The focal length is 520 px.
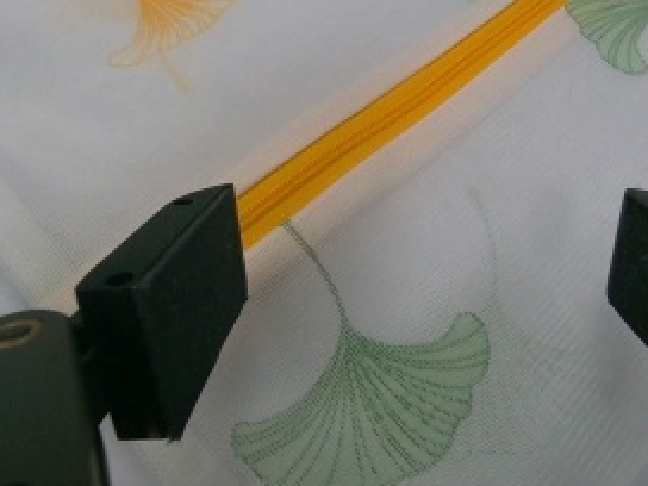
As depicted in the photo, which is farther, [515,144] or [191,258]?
[515,144]

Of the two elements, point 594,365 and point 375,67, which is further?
point 375,67

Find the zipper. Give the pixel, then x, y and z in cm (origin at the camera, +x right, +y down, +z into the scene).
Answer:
(413, 94), at (2.4, -4.1, 13.8)

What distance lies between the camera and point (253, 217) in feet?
0.42

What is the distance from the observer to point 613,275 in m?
0.10

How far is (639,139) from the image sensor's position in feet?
0.41

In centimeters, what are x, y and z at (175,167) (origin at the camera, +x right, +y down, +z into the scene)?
(-3.7, -1.9, 13.7)

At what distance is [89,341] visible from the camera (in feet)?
0.24

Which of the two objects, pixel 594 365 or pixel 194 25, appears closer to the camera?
pixel 594 365

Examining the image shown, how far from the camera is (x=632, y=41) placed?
136 mm

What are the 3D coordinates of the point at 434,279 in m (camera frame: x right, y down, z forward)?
(0.026, 0.008, 0.117)

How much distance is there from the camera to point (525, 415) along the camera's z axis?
103 mm

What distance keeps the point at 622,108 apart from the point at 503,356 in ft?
0.25

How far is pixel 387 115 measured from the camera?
13.6 centimetres

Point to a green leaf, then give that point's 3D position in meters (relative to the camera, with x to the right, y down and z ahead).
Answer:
[389, 410], at (0.014, 0.035, 0.107)

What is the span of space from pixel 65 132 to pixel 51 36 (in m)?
0.04

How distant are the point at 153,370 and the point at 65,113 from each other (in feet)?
0.34

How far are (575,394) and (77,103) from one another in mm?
146

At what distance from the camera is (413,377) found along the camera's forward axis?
0.358ft
